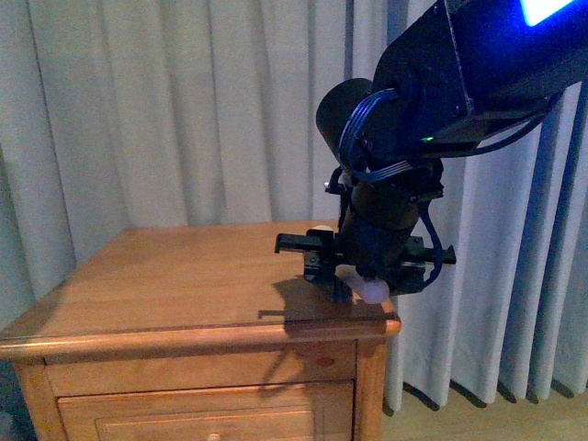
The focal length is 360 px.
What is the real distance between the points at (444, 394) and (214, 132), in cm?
83.0
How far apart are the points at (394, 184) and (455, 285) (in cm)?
67.8
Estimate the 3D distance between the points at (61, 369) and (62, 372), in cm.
0.5
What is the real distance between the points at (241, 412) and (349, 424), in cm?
16.6
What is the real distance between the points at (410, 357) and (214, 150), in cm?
73.1
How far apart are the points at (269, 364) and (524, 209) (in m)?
0.64
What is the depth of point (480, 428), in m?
0.84
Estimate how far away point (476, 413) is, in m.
0.96
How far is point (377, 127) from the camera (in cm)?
18.4
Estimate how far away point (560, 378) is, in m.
0.88
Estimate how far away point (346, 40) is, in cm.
66.4
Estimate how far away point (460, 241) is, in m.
0.84
